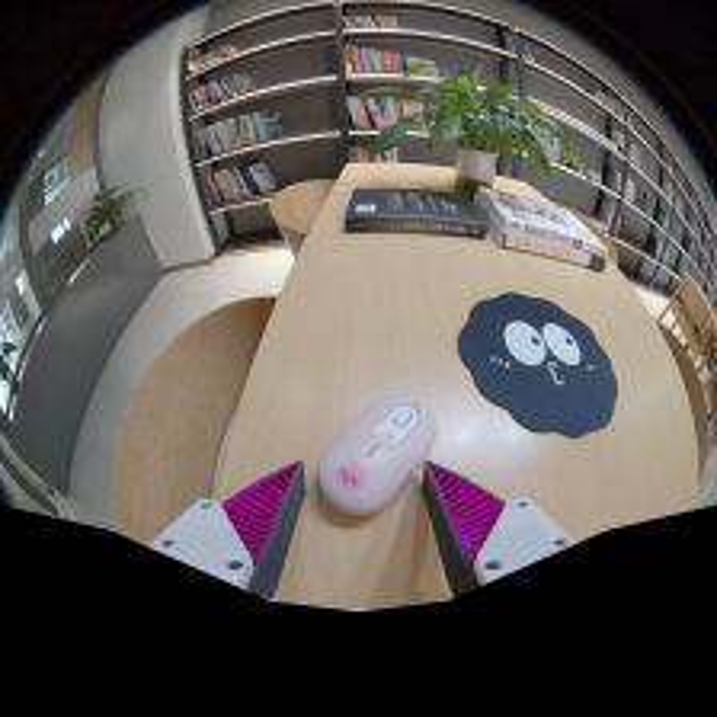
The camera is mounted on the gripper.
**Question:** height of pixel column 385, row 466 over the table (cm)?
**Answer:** Measured up from the table, pixel column 385, row 466 is at 4.0 centimetres.

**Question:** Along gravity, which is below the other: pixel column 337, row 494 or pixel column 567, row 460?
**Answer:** Of pixel column 337, row 494 and pixel column 567, row 460, pixel column 567, row 460 is lower.

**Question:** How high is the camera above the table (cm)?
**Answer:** The camera is 21.5 centimetres above the table.

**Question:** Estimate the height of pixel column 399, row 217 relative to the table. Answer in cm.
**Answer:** Pixel column 399, row 217 is 3.0 centimetres above the table.

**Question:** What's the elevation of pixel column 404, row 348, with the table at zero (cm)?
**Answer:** Pixel column 404, row 348 is 0.0 centimetres above the table.

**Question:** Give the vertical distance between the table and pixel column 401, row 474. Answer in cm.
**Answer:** Pixel column 401, row 474 is 3.0 centimetres above the table.

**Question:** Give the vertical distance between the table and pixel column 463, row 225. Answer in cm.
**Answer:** Measured up from the table, pixel column 463, row 225 is at 2.4 centimetres.

